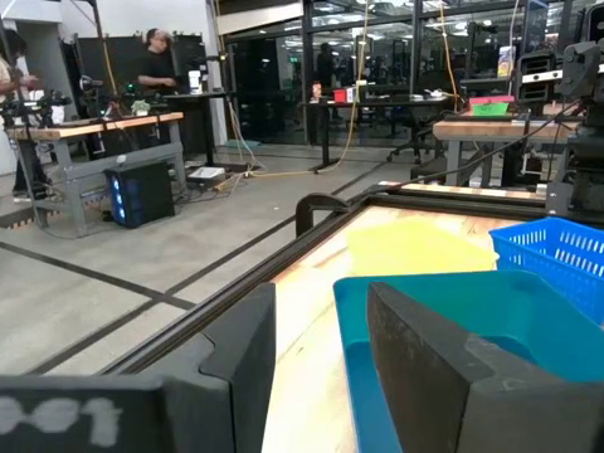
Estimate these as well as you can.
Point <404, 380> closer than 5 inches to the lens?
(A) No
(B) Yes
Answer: B
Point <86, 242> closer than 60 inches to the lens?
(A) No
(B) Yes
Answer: A
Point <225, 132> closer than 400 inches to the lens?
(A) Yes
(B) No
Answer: A
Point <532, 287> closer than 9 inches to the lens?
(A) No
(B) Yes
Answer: A
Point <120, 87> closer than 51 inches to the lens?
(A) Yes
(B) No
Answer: B
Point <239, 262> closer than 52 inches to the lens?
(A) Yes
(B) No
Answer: B
